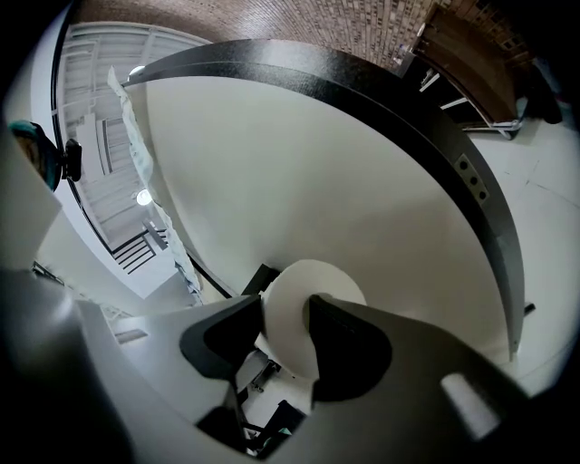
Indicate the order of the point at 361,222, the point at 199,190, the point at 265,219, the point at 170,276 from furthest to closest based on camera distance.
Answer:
1. the point at 170,276
2. the point at 199,190
3. the point at 265,219
4. the point at 361,222

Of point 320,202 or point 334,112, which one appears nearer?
point 334,112

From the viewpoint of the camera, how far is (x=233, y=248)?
264 millimetres

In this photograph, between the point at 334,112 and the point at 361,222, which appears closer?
the point at 334,112

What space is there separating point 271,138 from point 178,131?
166mm

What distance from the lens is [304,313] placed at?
8.7 cm

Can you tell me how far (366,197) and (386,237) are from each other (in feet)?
0.12

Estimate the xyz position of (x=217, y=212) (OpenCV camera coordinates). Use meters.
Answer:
(-0.115, -0.027, 0.207)

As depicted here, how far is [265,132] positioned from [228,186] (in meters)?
0.08

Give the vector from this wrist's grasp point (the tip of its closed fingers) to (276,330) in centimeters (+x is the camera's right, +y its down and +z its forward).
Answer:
(0.0, 1.5, -2.8)

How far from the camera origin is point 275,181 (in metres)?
0.11

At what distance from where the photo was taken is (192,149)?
144mm

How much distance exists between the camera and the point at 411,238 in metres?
0.08

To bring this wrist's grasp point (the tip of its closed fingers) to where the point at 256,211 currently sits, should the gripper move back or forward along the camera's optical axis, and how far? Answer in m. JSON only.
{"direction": "forward", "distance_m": 0.045}

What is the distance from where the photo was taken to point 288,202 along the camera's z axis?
120 mm

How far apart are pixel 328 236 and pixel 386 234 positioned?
4.8 cm

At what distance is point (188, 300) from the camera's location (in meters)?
2.66

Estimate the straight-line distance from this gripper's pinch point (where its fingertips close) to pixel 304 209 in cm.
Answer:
7.3

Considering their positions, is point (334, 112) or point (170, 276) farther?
point (170, 276)

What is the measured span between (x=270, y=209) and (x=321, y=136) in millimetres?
84

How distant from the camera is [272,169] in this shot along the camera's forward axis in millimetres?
107

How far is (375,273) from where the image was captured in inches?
4.54

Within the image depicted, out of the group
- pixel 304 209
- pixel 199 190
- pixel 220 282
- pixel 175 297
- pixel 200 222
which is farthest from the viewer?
pixel 175 297

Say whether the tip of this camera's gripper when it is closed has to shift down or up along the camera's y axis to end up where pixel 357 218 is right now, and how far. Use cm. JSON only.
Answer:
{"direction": "up", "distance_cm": 6.1}

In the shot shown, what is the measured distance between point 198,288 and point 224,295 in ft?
1.61

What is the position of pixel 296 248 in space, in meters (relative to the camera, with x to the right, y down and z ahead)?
(0.010, 0.023, 0.155)

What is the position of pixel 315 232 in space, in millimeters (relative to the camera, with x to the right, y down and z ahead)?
(26, 3, 125)
